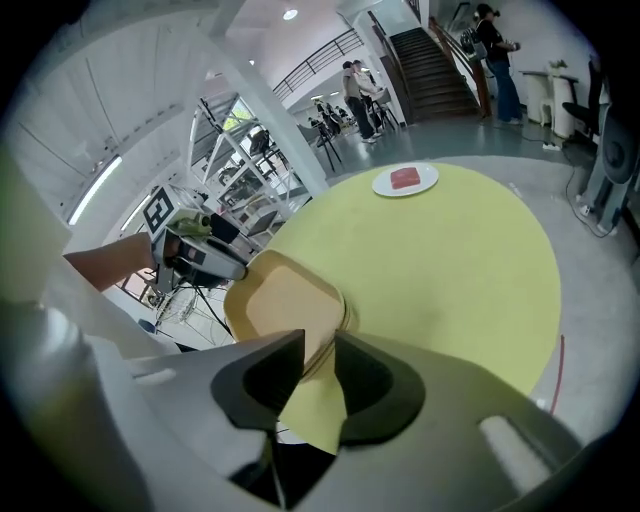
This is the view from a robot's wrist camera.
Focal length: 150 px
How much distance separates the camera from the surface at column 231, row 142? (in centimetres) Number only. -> 116.9
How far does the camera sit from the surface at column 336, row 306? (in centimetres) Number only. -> 19.4
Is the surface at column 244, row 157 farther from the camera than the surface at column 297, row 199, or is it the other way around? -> surface at column 297, row 199
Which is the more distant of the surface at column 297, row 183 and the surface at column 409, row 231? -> surface at column 297, row 183
